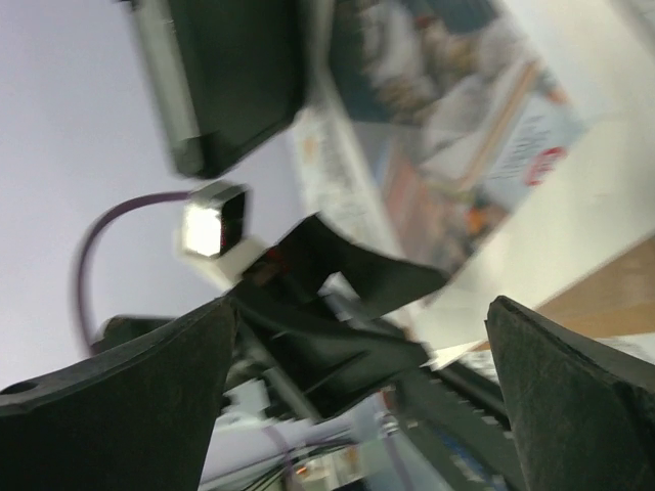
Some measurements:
(1) What is the distance between the camera and the point at (385, 46), in meters?
Solution: The estimated depth of the point at (385, 46) from the camera is 0.345 m.
(2) What is the distance between the camera and the point at (395, 462), in meters?
Solution: The estimated depth of the point at (395, 462) from the camera is 0.641 m.
(3) What is the distance between the camera and the point at (274, 128), in meters?
Solution: The estimated depth of the point at (274, 128) from the camera is 0.533 m.
(4) What is the distance between the camera and the point at (595, 99), in meters?
Solution: The estimated depth of the point at (595, 99) from the camera is 0.170 m.
(5) What is the distance between the camera and the point at (558, 180), in meters?
Solution: The estimated depth of the point at (558, 180) from the camera is 0.199 m.
(6) What is the distance between the camera and the point at (346, 108), in meters?
Solution: The estimated depth of the point at (346, 108) from the camera is 0.472 m.
(7) From this vantage point, how far off is the point at (466, 289), in meters?
Solution: The distance from the camera to the point at (466, 289) is 0.310 m.
